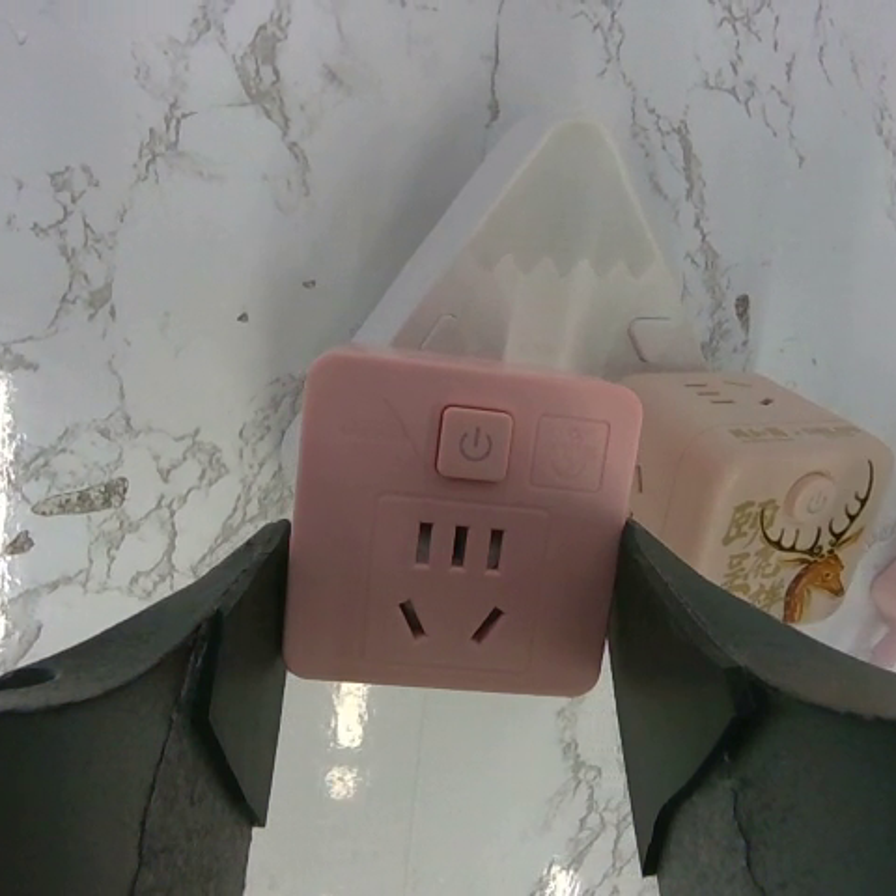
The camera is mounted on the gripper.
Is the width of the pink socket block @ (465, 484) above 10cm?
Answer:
no
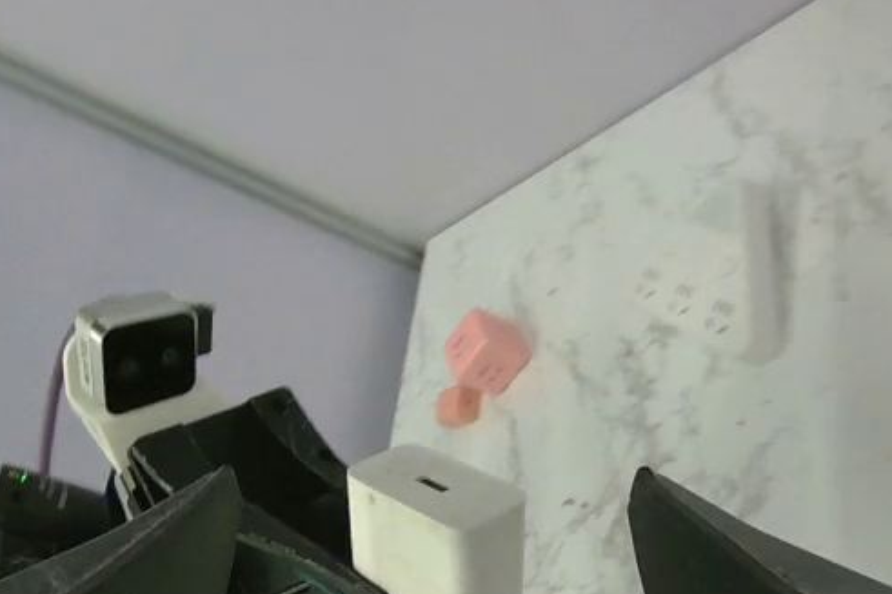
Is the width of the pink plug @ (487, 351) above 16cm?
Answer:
no
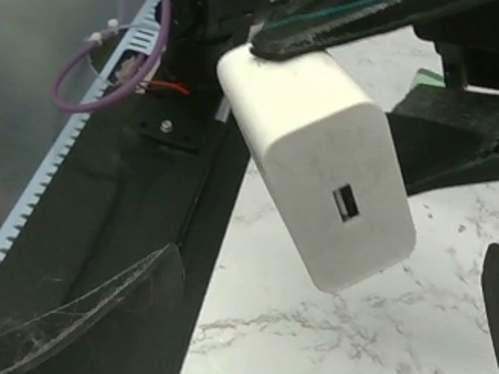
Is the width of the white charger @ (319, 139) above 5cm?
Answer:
no
